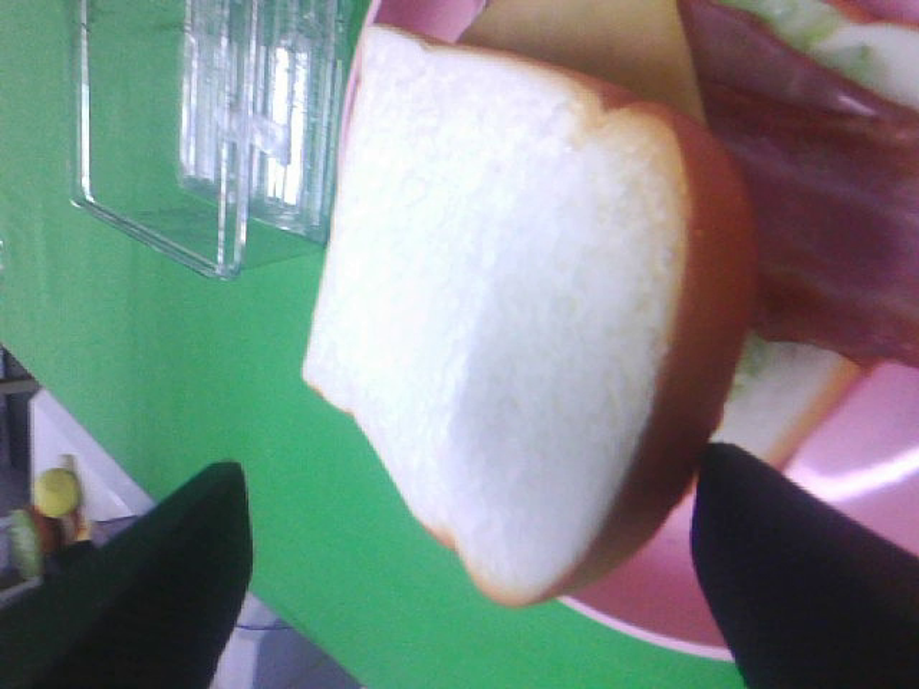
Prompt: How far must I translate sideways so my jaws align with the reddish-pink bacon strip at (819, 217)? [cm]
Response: right: 6.8 cm

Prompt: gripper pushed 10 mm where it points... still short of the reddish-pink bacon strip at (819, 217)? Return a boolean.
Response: true

